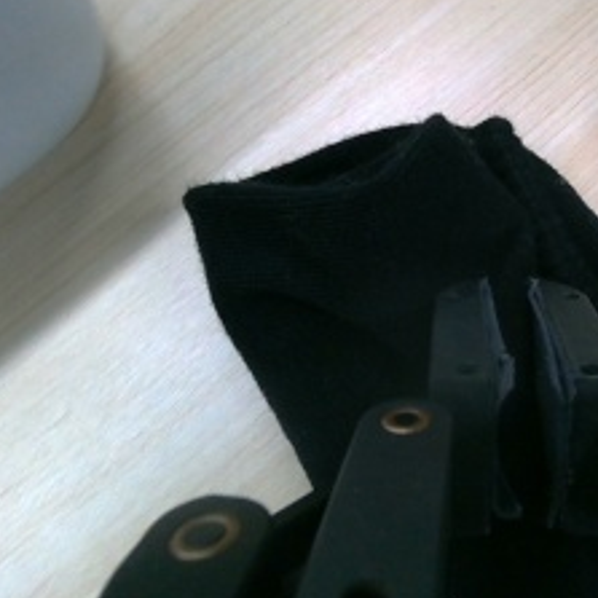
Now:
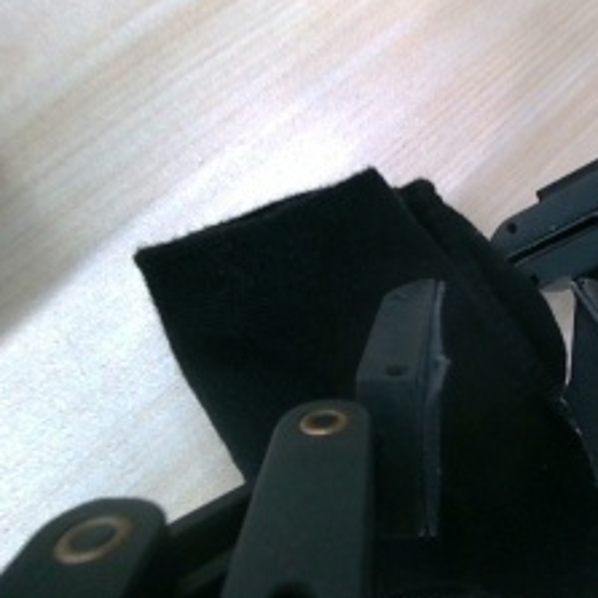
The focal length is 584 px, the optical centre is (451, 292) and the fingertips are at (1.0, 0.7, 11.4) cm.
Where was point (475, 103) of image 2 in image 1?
out of view
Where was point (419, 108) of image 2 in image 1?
[558, 21]
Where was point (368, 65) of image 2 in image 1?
out of view
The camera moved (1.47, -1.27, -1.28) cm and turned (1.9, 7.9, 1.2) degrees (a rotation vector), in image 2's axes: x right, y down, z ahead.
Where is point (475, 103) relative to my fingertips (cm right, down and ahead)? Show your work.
Match in image 1: out of view, so can't triangulate
Estimated depth ≈ 17.6 cm
Right of the camera = (x − centre x) × depth ÷ focal length = (475 − 451) × 17.6 ÷ 584 = 0.7 cm
Down from the camera = (y − centre y) × depth ÷ focal length = (103 − 292) × 17.6 ÷ 584 = -5.7 cm
Offset = (right, down, depth) − fingertips = (0.7, -5.7, 17.6) − (1.0, 0.7, 11.4) = (-0.3, -6.4, 6.2) cm
If I closed now, would that point be between the fingertips? no
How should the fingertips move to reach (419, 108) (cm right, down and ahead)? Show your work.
Match in image 1: (558, 21)
Lens distortion: small
Corrected for the turn = (558, 21) rotated by (-1.9, -7.9, -1.2) degrees = (470, 47)
Shift in y = 47 − 108 = -61 px
Pixels from centre = 47 − 292 = -245 px
Depth = (focal length × move down − pixels from centre × move ahead) ÷ shift = (584 × (-1.27) − (-245) × (-1.28)) ÷ (-61) = (-741.68 − 313.6) ÷ (-61) = -1055.28 ÷ (-61) = 17.3 cm
Right of the camera = (x − centre x) × depth ÷ focal length = (419 − 451) × 17.3 ÷ 584 = -0.9 cm
Down from the camera = (y − centre y) × depth ÷ focal length = (108 − 292) × 17.3 ÷ 584 = -5.5 cm
Offset = (right, down, depth) − fingertips = (-0.9, -5.5, 17.3) − (1.0, 0.7, 11.4) = (-1.9, -6.2, 5.9) cm
If I closed now, would that point be between the fingertips? no
